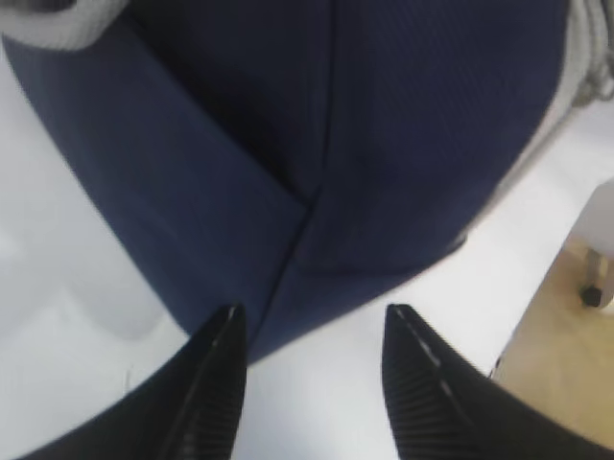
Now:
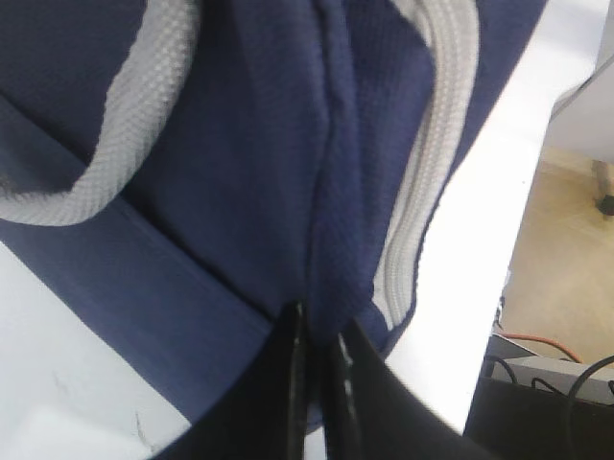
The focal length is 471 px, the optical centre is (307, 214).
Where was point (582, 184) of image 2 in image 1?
[574, 269]
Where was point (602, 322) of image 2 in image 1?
[553, 403]
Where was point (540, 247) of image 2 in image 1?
hidden
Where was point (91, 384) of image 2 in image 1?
[97, 313]
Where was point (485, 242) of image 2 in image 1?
[496, 293]
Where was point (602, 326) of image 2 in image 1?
[552, 407]
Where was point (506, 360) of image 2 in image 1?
hidden
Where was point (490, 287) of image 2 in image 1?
[490, 336]
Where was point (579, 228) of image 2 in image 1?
[558, 309]
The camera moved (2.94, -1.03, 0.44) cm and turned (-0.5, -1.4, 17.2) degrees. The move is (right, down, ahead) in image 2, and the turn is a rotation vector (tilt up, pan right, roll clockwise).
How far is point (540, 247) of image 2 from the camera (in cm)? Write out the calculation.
Match in image 1: hidden, so can't triangulate
Depth ~ 122.0 cm
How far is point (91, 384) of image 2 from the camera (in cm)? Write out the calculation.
Match in image 1: (97, 313)
Lens distortion: small
With the camera's turn undone = (97, 313) rotated by (0.5, 1.4, -17.2) degrees = (148, 363)
Parallax in x = 148 - 91 = 57 px
Pixels from centre = 148 - 307 = -159 px
Depth = (focal length * move right - pixels from centre * move ahead) / parallax = (471 * 2.94 - (-159) * 0.44) / 57 = (1384.74 - (-69.96)) / 57 = 1454.7 / 57 = 25.5 cm
